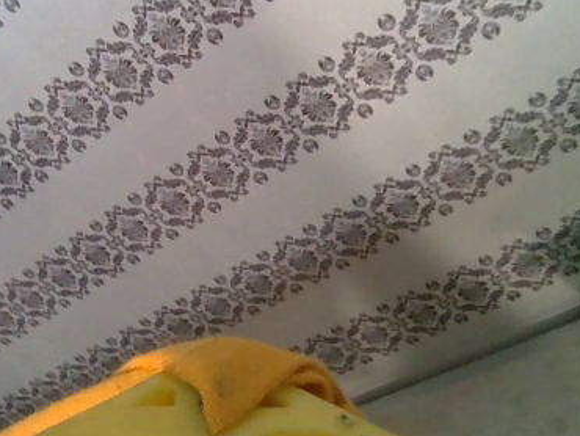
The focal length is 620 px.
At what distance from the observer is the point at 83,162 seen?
59.1 centimetres

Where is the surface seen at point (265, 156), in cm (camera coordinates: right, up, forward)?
(-2.4, 5.9, 58.1)

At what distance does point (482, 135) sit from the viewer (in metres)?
0.560

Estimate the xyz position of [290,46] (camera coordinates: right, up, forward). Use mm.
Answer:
(0, 145, 515)

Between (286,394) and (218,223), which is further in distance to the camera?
(218,223)

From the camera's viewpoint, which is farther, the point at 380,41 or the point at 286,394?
the point at 380,41

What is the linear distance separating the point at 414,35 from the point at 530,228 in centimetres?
23.0

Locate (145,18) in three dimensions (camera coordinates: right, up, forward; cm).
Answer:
(-12.2, 16.9, 50.1)

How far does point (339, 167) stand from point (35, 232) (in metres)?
0.335

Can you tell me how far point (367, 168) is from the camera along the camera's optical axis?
586 mm

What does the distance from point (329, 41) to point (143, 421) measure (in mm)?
473

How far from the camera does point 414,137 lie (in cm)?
56.3

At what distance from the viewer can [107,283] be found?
27.11 inches

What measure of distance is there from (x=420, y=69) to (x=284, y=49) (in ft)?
0.378

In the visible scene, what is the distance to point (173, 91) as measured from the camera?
542 mm

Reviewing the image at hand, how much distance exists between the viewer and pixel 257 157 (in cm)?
58.3

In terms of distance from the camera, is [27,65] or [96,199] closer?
[27,65]

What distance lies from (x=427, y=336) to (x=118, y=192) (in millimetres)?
371

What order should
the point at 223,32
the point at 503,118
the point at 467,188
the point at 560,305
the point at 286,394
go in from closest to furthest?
the point at 286,394, the point at 223,32, the point at 503,118, the point at 467,188, the point at 560,305

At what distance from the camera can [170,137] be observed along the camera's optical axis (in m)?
0.571

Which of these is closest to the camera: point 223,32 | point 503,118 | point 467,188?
point 223,32

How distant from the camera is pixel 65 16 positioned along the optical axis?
1.643 feet

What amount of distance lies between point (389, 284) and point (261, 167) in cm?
19.3
